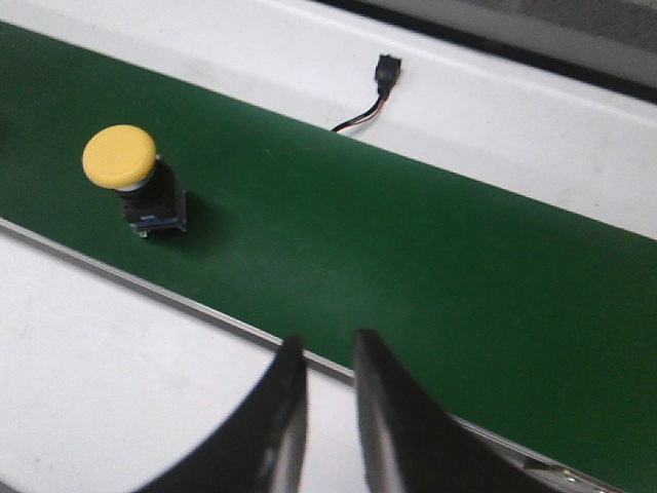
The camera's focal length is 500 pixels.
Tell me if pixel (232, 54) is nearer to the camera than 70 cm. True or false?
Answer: true
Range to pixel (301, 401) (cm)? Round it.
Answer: 9 cm
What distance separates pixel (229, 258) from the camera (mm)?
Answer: 317 mm
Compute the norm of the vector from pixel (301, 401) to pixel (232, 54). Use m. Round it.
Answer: 0.44 m
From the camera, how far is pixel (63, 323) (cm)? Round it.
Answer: 38 cm
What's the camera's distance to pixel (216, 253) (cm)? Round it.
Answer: 32 cm
